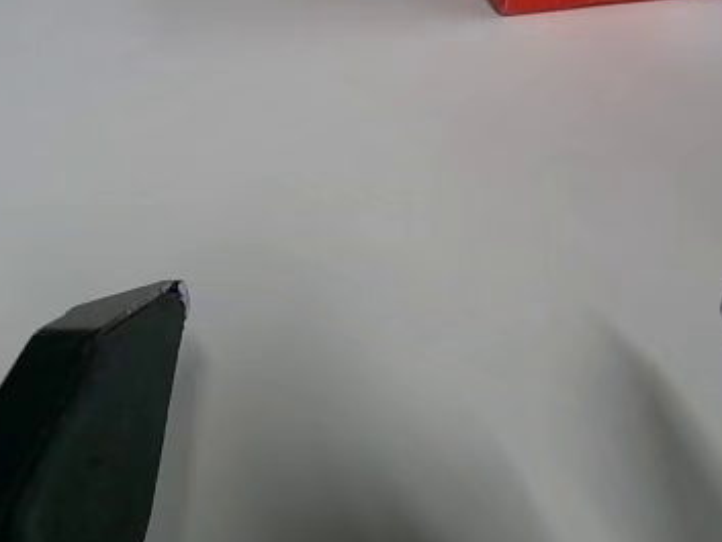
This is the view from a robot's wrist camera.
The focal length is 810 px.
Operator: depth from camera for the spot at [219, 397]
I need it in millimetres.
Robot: 122
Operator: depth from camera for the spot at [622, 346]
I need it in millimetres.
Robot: 128
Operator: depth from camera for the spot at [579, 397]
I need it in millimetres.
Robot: 123
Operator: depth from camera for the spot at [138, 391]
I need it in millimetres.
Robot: 85
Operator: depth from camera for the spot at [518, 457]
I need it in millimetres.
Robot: 117
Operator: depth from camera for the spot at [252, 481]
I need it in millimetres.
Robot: 113
